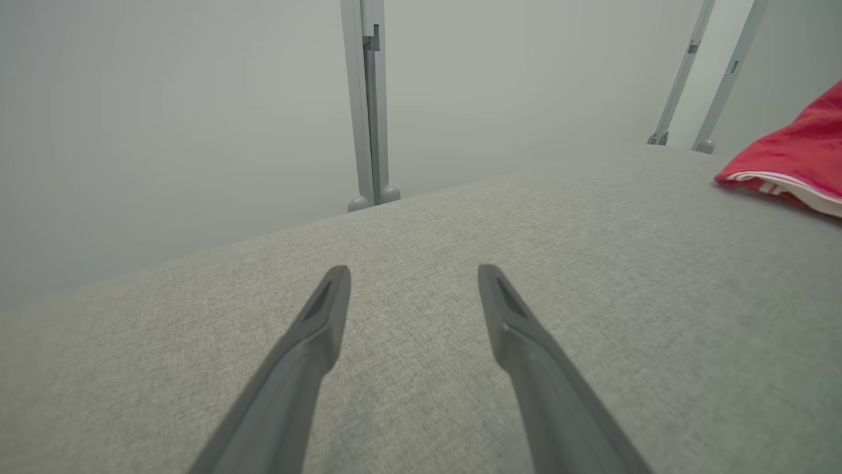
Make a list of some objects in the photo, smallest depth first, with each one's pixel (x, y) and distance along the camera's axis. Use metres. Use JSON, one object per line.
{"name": "gray metal pole", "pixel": [704, 143], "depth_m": 0.903}
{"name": "gray metal pole", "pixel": [660, 137], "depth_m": 1.005}

